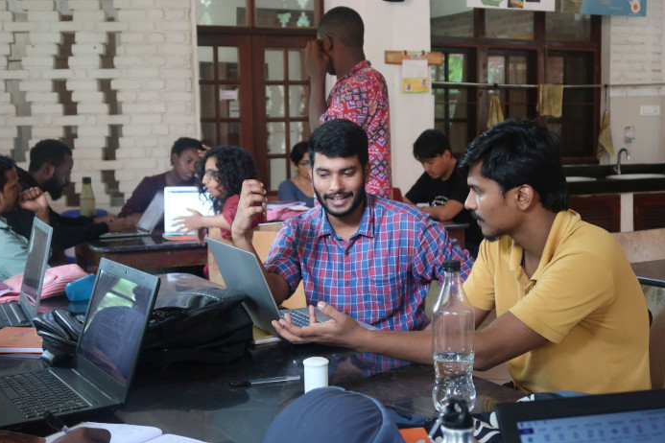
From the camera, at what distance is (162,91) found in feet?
19.3

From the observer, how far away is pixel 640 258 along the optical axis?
2968 mm

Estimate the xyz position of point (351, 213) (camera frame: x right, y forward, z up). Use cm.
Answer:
(6, 233, 3)

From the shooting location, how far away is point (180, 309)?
1881mm

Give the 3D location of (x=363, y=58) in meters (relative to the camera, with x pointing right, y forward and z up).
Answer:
(0.15, 3.60, 0.79)

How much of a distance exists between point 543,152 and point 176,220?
3.04 m

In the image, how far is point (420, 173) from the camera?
6.32 meters

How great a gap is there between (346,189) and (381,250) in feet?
0.73

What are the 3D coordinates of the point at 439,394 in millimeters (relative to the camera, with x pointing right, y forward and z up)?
(212, 1474, -344)

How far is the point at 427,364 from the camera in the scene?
1703mm

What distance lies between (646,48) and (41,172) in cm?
594

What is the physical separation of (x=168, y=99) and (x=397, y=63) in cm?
190

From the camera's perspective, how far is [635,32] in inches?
295

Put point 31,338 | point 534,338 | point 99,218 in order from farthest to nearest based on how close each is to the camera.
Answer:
point 99,218, point 31,338, point 534,338

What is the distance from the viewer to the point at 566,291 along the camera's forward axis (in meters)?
1.60

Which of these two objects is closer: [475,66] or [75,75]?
[75,75]

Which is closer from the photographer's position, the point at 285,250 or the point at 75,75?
the point at 285,250

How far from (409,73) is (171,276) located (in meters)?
3.77

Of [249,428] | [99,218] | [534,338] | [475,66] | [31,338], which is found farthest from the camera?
[475,66]

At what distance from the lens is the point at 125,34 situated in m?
5.78

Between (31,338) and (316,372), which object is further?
(31,338)

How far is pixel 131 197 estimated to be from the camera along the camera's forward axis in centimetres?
551

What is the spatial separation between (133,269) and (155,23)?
15.2 feet
